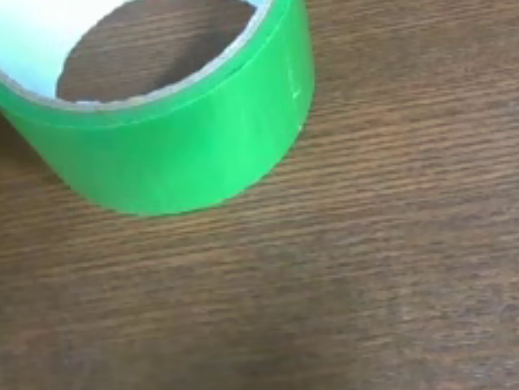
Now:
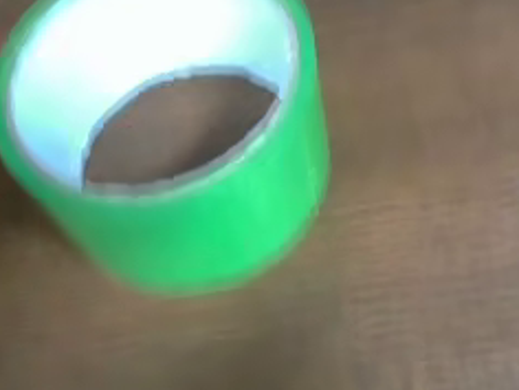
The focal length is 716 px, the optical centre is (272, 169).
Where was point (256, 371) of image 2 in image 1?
[237, 294]
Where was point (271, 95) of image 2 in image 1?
[253, 8]
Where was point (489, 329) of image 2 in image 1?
[478, 249]
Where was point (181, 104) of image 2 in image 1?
[158, 21]
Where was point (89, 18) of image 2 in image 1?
out of view
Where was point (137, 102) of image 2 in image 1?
[111, 19]
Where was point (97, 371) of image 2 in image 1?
[73, 296]
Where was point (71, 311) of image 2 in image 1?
[45, 237]
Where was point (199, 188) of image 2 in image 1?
[177, 104]
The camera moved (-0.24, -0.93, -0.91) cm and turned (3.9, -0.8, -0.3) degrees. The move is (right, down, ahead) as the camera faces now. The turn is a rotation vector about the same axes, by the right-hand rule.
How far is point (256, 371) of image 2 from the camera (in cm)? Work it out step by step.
In image 1: (237, 294)
Lens distortion: small
Corrected for the turn = (237, 294) rotated by (-3.9, 0.8, 0.3) degrees = (246, 345)
Parallax in y = 345 - 371 = -26 px
Pixels from centre = 345 - 169 = 176 px
Depth = (focal length * move down - pixels from centre * move ahead) / parallax = (716 * (-0.93) - 176 * (-0.91)) / (-26) = (-665.88 - (-160.16)) / (-26) = -505.72 / (-26) = 19.5 cm
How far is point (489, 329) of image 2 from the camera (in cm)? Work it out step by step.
In image 1: (478, 249)
Lens distortion: small
Corrected for the turn = (478, 249) rotated by (-3.9, 0.8, 0.3) degrees = (490, 300)
Parallax in y = 300 - 329 = -29 px
Pixels from centre = 300 - 169 = 131 px
Depth = (focal length * move down - pixels from centre * move ahead) / parallax = (716 * (-0.93) - 131 * (-0.91)) / (-29) = (-665.88 - (-119.21)) / (-29) = -546.67 / (-29) = 18.9 cm
